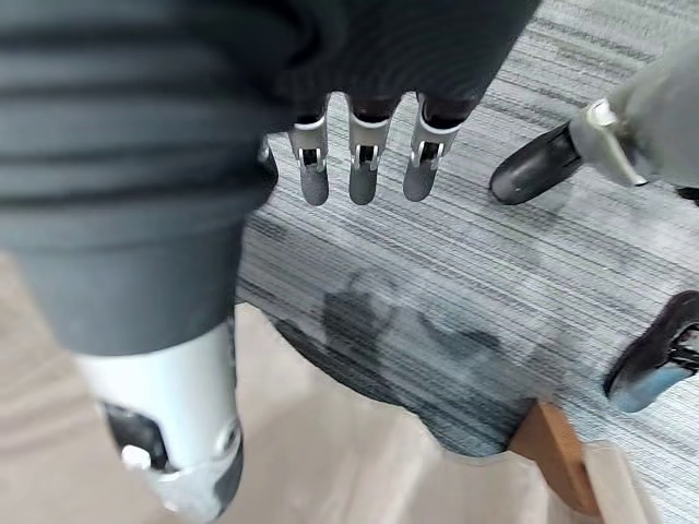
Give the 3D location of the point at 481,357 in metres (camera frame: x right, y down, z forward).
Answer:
(0.219, 0.129, 0.513)

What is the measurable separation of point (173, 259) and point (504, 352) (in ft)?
1.787

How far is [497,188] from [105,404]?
1.637 ft

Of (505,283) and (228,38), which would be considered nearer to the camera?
(228,38)

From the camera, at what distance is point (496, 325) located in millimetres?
503

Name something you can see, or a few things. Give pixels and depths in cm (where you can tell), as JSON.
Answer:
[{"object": "wooden bed leg", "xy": [552, 442], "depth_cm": 41.2}, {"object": "tan sheet", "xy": [360, 459]}]

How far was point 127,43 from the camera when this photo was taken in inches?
1.46

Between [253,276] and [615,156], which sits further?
[253,276]

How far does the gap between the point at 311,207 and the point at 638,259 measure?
0.478 metres

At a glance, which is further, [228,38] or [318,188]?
[318,188]

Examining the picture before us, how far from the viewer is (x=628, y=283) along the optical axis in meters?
0.460

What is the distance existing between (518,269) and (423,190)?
389mm

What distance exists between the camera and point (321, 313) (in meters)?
0.572

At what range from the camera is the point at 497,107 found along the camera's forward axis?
18.35 inches

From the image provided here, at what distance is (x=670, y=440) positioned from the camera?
18.39 inches

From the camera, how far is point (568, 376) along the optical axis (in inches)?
19.29

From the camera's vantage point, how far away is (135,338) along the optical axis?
0.054 m

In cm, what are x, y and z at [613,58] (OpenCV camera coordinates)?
(35.4, -28.1, 42.0)
